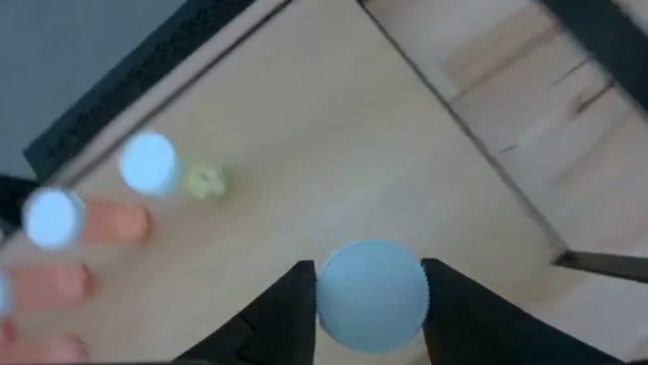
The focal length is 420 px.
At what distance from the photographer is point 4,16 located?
4.911 feet

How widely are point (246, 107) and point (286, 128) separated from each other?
0.028m

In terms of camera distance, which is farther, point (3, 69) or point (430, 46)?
point (3, 69)

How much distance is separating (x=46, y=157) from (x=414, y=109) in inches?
25.76

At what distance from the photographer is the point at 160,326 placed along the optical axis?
23.8 centimetres

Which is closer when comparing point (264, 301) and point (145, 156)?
point (264, 301)

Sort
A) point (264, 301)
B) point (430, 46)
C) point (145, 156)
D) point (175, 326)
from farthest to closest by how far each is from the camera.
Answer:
point (430, 46) → point (175, 326) → point (145, 156) → point (264, 301)

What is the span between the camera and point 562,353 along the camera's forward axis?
0.059 meters

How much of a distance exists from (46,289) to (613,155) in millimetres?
325

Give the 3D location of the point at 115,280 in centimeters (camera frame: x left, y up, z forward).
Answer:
(12.4, -5.8, 24.8)

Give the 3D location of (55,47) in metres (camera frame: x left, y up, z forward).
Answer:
(0.887, 0.444, 1.418)

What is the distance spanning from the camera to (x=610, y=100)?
0.817 feet

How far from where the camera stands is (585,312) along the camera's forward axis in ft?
0.770

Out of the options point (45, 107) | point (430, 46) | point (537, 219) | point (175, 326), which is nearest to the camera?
point (537, 219)

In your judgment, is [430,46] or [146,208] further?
[430,46]

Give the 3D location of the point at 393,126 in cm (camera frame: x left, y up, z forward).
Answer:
(-3.7, 3.0, 22.7)

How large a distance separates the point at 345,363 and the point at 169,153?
0.444 feet

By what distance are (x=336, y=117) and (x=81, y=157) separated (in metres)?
0.204

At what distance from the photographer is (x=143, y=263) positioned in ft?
0.808

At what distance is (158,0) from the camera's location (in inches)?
53.33

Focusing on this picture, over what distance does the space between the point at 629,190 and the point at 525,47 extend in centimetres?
10.4

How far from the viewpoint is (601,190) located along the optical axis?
0.243m

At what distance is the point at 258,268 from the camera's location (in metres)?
0.232
